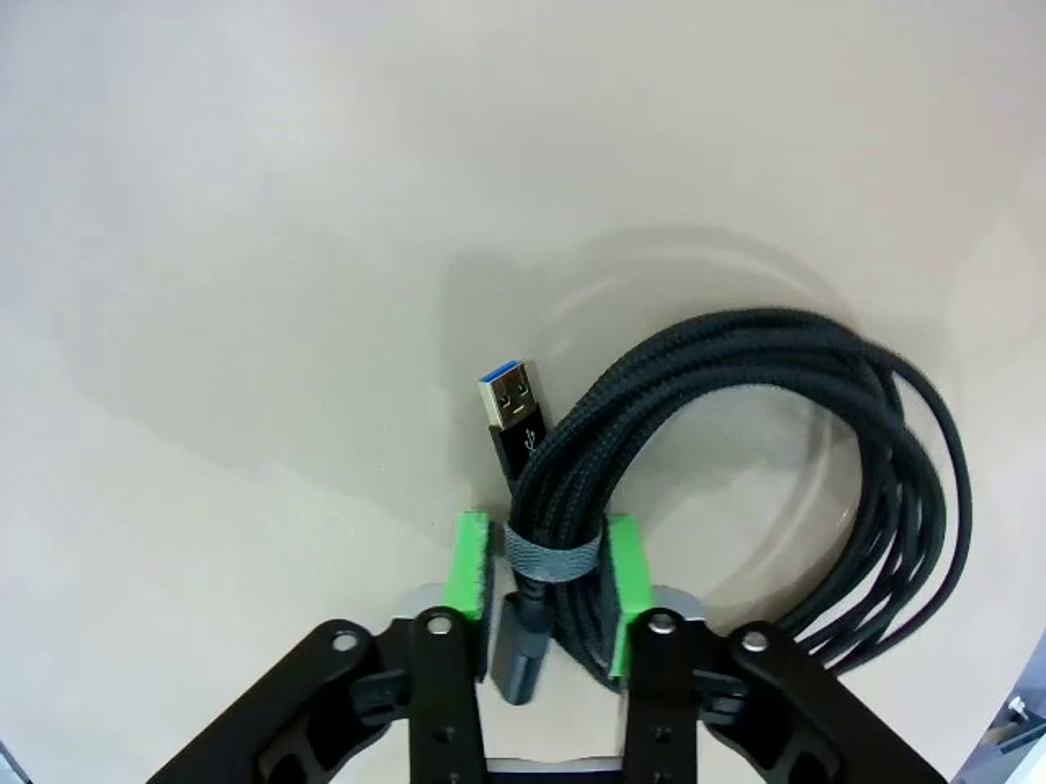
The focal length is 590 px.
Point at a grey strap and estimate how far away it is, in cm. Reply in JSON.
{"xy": [546, 556], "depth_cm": 13.9}
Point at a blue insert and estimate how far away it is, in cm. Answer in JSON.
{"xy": [500, 371], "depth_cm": 13.9}
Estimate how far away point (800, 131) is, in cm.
12.5
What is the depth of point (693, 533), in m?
0.163
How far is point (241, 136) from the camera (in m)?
0.125
